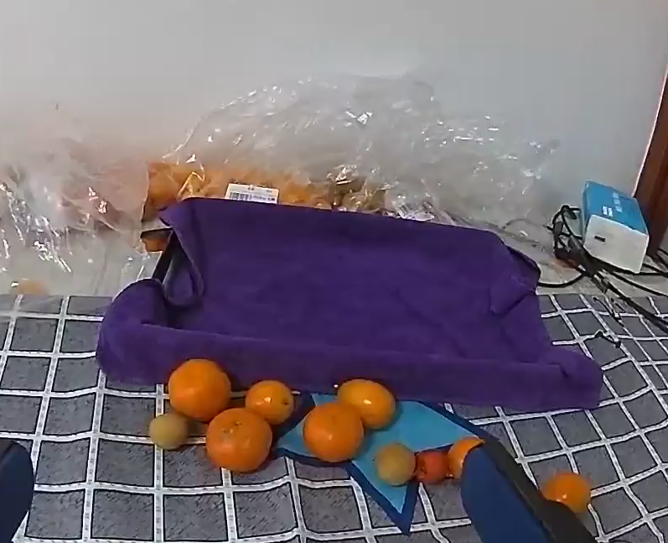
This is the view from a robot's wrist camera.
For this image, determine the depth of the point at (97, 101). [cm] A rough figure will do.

It's about 55 cm away.

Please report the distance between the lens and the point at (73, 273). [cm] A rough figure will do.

The camera is 41 cm from the point at (73, 273).

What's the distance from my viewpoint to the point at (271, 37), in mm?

Looks like 557 mm.

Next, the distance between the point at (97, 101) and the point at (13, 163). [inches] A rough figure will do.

Around 6 in, point to point.

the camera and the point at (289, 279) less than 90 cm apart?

Yes

